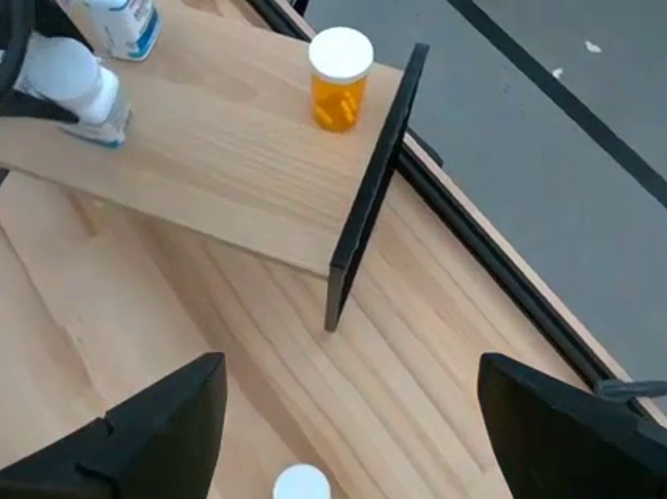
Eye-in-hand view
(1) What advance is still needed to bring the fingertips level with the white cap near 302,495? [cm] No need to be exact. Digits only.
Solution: 21
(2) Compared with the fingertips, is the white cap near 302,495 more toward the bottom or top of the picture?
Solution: Bottom.
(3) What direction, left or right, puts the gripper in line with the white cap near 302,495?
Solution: left
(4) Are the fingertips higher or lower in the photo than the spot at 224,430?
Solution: Higher.
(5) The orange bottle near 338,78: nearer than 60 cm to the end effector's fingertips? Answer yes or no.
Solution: Yes.
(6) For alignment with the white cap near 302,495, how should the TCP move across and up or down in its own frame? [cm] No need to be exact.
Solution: left 2; down 24
